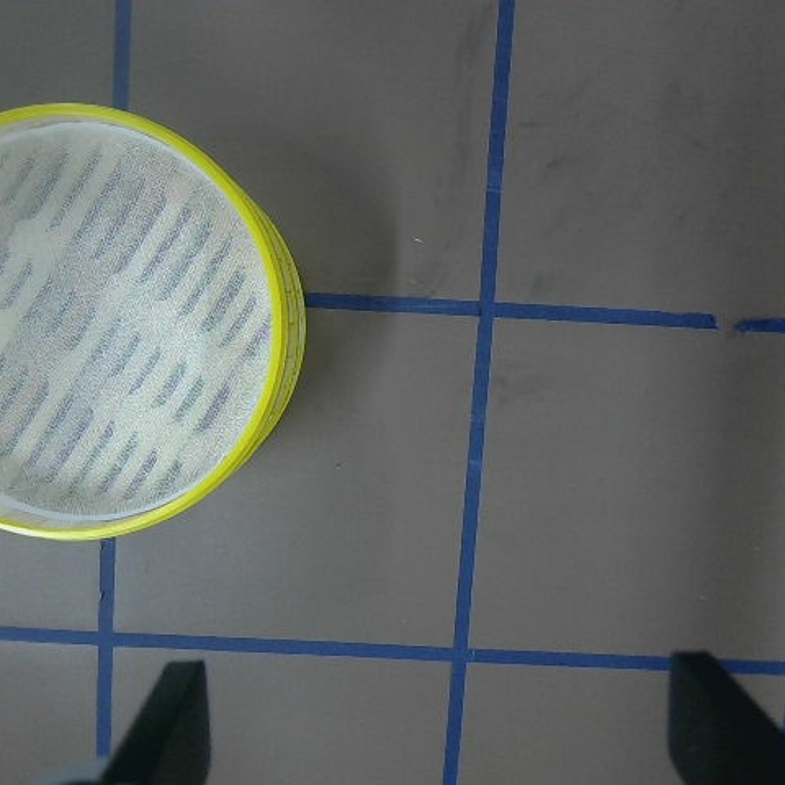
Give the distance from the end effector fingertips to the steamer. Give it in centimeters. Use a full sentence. The straight-line distance between the gripper tips and the steamer is 32.0 cm.
